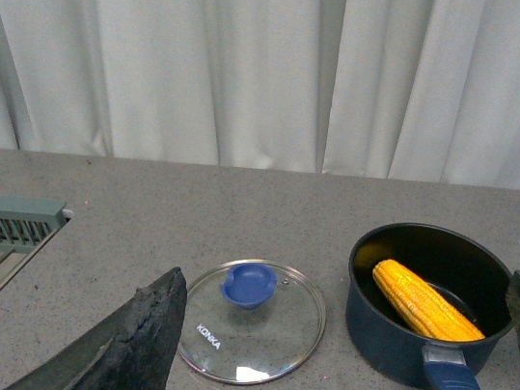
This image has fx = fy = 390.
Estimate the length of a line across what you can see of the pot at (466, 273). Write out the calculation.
Physical size: about 14.5 cm
Edge pixels: (347, 316), (498, 339)
Size in pixels = sqrt((498 - 347)^2 + (339 - 316)^2) = 153 px
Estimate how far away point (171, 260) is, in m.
0.509
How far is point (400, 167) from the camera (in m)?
0.712
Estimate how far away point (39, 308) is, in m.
0.432
